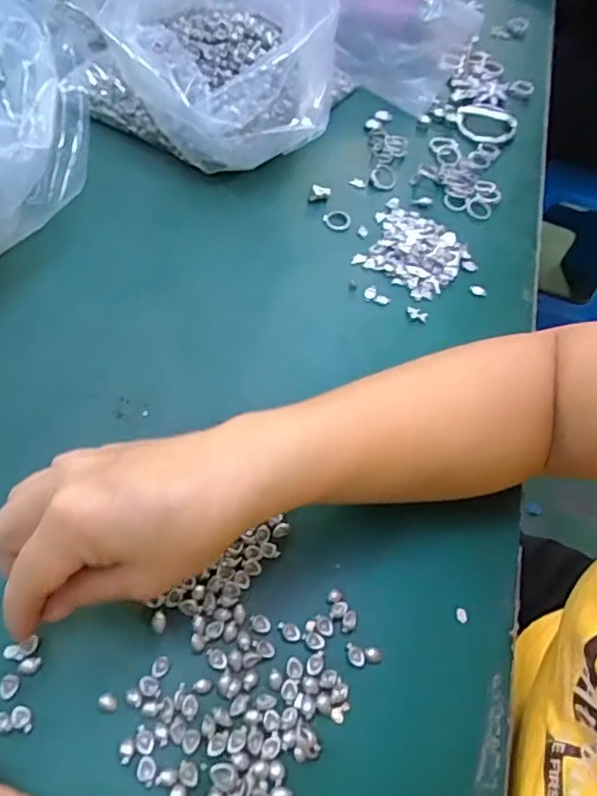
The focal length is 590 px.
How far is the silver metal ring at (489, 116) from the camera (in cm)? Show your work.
Endpoints: (454, 119), (516, 128)
True size ≈ 6.2 cm
Apparent size = √((516 - 454)² + (128 - 119)²) = 63 px
Depth = focal length × true size / apparent size = 590 × 6.2 / 63 = 58.1 cm
